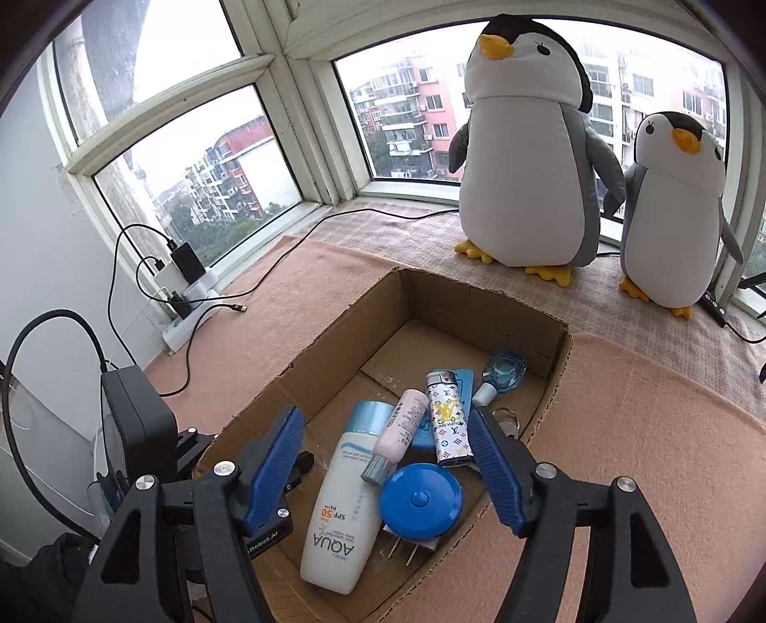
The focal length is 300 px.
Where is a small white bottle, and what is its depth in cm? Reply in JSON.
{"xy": [392, 444], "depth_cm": 18.3}
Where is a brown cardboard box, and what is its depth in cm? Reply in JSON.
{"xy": [416, 323], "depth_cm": 29.5}
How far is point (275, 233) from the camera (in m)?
0.548
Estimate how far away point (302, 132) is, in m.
0.472
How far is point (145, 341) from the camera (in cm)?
38.6
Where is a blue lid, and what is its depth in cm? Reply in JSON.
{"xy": [421, 500], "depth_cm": 15.1}
